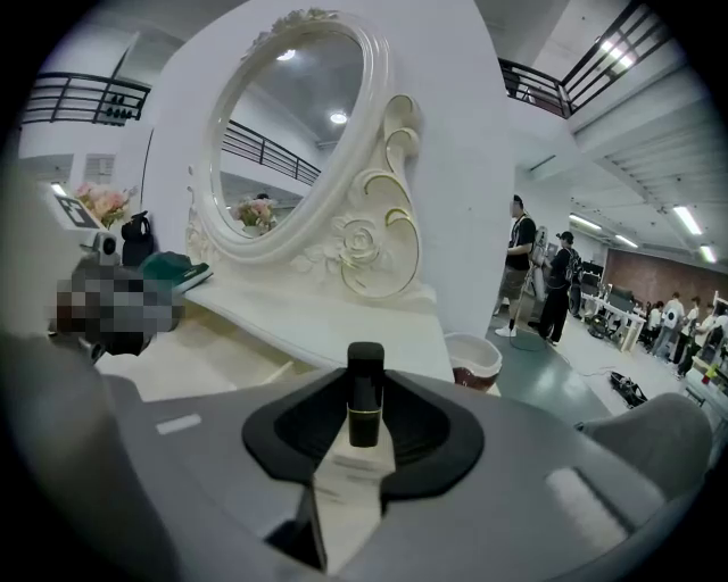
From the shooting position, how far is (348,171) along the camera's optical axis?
0.213 metres

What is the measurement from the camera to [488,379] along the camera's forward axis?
0.171 m

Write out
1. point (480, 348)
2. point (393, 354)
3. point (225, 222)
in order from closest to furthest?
point (393, 354) < point (480, 348) < point (225, 222)

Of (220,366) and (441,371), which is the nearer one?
(441,371)

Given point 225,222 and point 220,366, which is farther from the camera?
point 225,222

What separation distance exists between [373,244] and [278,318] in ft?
0.523

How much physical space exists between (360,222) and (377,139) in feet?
0.404

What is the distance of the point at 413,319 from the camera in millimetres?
233

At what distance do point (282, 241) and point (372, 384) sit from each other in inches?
10.37

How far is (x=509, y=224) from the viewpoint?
0.713 feet

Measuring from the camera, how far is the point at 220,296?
25.2 cm

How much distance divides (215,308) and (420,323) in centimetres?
31.2

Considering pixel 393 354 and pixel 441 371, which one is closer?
pixel 441 371

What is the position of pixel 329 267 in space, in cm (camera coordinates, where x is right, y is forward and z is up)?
(-6.1, 26.9, 3.1)

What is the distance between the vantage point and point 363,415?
100mm

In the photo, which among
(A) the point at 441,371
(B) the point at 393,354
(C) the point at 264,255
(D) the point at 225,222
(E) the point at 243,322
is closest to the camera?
(A) the point at 441,371

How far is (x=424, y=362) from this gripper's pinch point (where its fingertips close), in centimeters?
7.7

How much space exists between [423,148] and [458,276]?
211 millimetres

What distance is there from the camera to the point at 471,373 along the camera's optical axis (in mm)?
172

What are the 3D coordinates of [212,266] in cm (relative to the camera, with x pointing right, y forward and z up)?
(-40.6, 35.8, 5.4)

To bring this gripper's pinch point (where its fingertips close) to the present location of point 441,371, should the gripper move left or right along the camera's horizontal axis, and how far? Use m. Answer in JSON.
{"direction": "right", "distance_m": 0.074}

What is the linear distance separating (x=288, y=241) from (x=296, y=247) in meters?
0.016

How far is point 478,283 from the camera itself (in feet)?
0.817

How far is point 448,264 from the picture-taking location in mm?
252

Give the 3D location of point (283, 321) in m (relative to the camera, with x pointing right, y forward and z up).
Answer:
(-0.106, 0.203, -0.043)

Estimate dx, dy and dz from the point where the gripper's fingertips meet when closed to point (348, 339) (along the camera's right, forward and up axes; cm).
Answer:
(-1.3, 7.4, -0.4)

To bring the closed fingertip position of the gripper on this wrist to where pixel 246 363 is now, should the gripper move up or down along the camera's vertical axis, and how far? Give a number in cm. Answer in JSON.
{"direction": "down", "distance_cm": 7.0}
